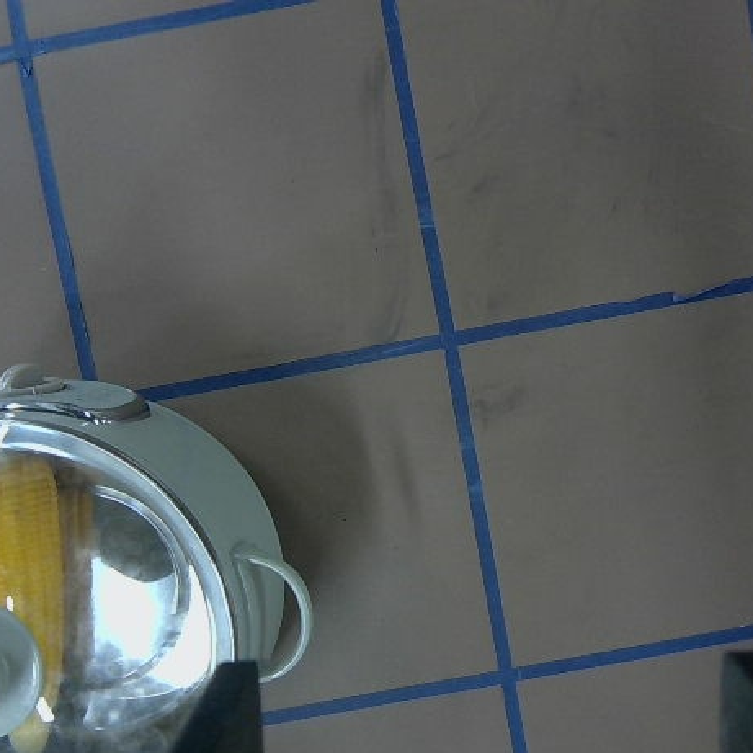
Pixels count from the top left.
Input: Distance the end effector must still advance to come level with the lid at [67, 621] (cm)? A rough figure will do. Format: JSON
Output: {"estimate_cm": 22}
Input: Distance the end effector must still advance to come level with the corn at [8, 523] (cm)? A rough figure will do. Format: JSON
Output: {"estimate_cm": 22}
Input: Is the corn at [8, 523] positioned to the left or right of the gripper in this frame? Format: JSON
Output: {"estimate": "left"}
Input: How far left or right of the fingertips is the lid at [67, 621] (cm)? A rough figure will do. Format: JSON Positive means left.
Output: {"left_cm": 20}
